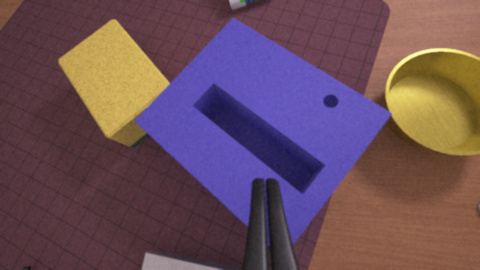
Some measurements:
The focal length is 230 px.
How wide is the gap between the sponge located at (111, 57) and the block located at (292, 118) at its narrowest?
Roughly 0.7 centimeters
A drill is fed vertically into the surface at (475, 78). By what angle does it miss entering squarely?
Roughly 71 degrees
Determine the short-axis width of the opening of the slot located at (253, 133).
Roughly 2.3 centimeters
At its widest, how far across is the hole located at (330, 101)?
Roughly 1.0 centimeters
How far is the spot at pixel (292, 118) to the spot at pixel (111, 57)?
Roughly 16.9 centimeters
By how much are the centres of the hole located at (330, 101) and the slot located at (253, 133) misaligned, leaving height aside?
Roughly 5.6 centimeters
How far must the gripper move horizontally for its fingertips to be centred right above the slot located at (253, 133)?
Roughly 3.6 centimeters
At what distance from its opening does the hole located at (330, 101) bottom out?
Roughly 0.8 centimeters
